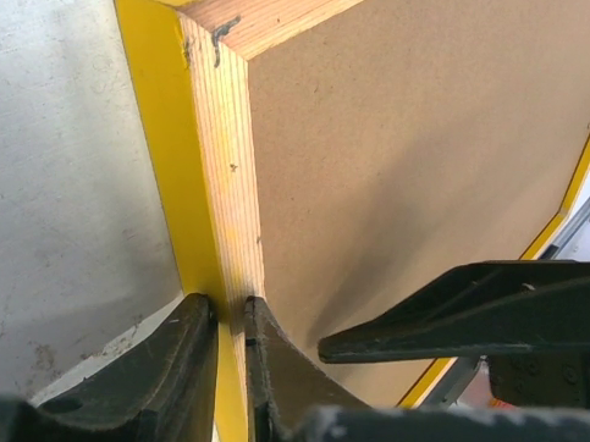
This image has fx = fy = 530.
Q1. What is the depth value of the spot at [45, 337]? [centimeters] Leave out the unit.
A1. 11.8

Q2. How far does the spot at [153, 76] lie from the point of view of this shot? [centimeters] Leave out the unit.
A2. 10.3

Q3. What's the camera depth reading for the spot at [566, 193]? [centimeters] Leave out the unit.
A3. 50.6

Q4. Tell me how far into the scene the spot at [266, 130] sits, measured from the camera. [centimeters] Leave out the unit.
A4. 13.4

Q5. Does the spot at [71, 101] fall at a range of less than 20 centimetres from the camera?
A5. yes

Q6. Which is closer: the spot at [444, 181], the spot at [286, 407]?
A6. spot at [286, 407]

